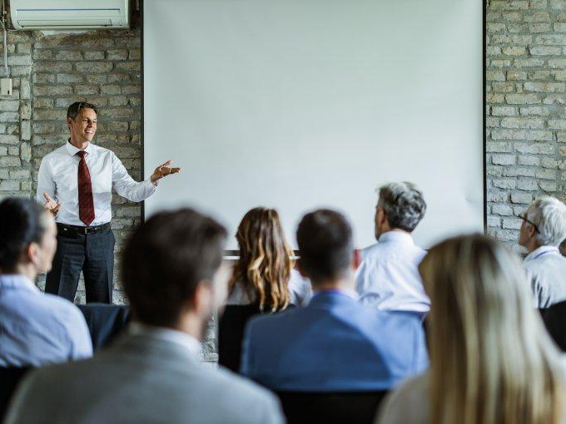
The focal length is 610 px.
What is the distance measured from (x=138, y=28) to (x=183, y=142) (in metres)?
0.93

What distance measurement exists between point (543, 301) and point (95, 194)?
9.37ft

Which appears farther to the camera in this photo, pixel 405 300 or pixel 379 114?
pixel 379 114

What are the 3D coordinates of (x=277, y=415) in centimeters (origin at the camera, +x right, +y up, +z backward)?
(-1, -28, -84)

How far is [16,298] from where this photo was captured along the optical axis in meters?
1.58

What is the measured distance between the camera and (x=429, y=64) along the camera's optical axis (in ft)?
13.9

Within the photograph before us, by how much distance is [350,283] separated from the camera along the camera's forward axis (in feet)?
5.47

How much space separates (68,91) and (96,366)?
398 centimetres

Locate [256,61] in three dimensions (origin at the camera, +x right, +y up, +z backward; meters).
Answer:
(-0.18, 1.06, -4.29)

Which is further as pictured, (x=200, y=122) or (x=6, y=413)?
(x=200, y=122)

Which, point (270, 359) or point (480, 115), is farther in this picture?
point (480, 115)

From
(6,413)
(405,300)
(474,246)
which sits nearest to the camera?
(474,246)

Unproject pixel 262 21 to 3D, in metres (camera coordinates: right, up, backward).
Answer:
(-0.14, 1.34, -4.29)

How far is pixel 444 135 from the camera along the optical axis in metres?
4.25

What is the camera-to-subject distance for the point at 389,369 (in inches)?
55.6

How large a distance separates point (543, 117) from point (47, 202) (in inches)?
136

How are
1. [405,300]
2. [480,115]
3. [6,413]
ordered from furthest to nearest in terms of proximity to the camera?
[480,115] → [405,300] → [6,413]

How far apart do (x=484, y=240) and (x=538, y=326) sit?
6.1 inches

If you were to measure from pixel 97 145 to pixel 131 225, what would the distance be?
0.63 metres

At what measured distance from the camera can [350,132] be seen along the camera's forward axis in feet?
14.1

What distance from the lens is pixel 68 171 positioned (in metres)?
4.10

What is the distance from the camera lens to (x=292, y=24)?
14.1ft

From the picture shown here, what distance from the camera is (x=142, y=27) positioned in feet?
13.9
